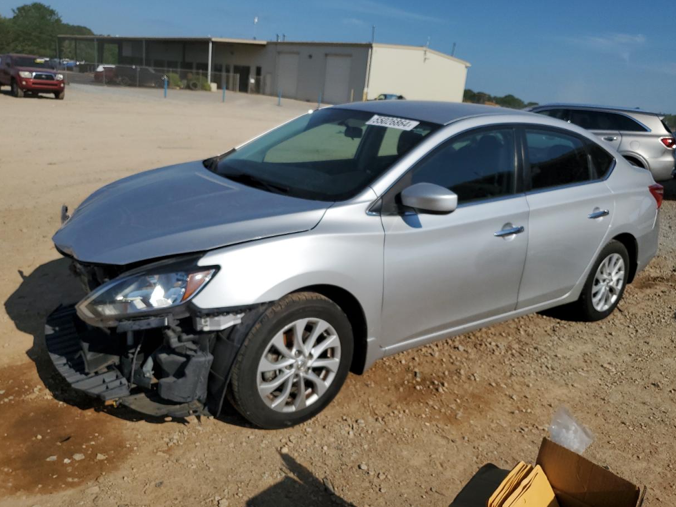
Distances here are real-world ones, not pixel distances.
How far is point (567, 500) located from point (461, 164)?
2.49m

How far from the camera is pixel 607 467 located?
11.6ft

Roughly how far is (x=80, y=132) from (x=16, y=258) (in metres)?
10.0

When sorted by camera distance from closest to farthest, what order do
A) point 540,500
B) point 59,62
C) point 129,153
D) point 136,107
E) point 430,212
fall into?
point 540,500
point 430,212
point 129,153
point 136,107
point 59,62

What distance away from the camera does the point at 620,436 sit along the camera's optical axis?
3829 millimetres

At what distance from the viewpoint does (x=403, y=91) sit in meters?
49.4

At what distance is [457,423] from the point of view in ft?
12.6

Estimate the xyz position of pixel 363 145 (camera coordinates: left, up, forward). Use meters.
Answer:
(-0.18, 0.74, 4.44)

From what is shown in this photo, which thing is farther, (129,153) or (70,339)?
(129,153)

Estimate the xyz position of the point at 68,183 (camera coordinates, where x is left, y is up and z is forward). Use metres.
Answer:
(3.74, 0.97, 8.92)

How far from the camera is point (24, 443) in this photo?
3239mm

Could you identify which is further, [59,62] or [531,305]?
[59,62]

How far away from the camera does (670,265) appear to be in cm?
770

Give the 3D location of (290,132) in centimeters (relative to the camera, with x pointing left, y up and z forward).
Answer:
(36, 92, 490)

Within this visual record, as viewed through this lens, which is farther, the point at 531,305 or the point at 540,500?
the point at 531,305

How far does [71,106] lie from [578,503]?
2398 centimetres

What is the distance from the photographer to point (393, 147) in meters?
4.14

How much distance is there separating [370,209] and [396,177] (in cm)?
28

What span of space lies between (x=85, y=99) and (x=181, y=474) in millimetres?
28307

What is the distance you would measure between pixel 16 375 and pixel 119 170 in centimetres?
689

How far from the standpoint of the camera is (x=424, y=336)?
4080 mm

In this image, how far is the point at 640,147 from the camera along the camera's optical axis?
11771mm

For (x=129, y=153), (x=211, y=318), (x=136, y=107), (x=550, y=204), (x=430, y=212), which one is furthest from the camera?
(x=136, y=107)
